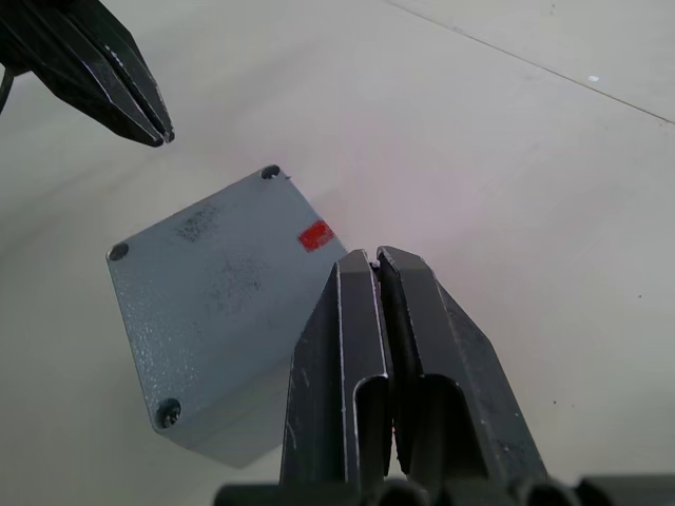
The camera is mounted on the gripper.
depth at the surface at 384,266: 9 centimetres
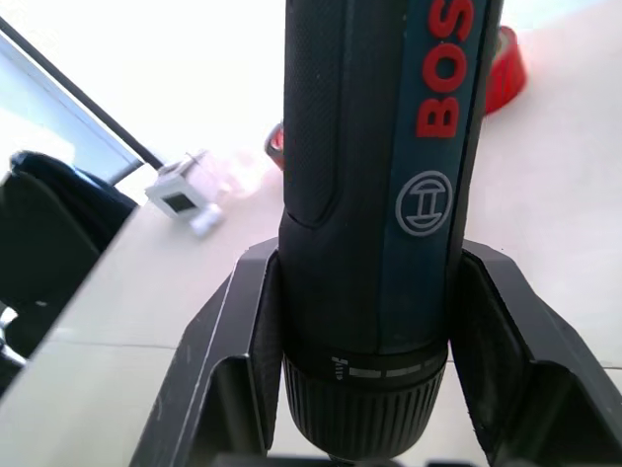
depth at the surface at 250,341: 6 centimetres
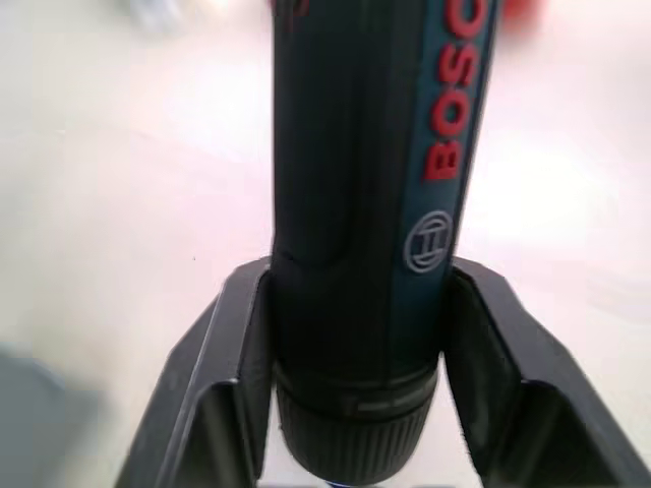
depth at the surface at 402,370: 7 centimetres
